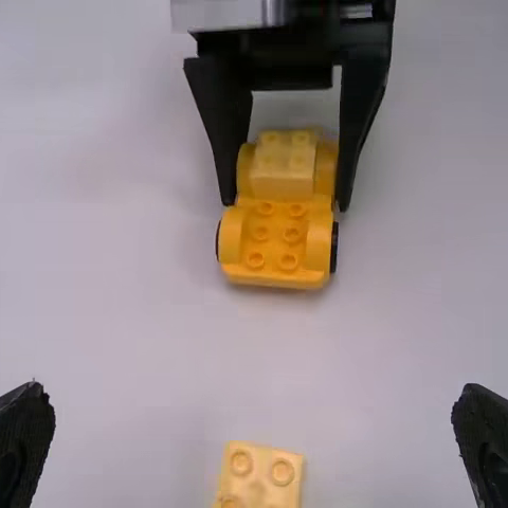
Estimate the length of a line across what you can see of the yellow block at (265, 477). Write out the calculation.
Actual size ≈ 3.1 cm
Edges: (221, 473), (299, 481)
Apparent size = √((299 - 221)² + (481 - 473)²) = 78 px
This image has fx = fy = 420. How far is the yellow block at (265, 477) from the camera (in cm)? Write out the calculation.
Depth = focal length × actual size / apparent size = 420 × 3.1 / 78 = 16.7 cm
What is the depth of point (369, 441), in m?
0.178
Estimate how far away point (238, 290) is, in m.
0.225
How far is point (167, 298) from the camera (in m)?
0.228
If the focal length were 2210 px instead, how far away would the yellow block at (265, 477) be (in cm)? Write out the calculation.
Depth = focal length × actual size / apparent size = 2210 × 3.1 / 78 = 87.8 cm
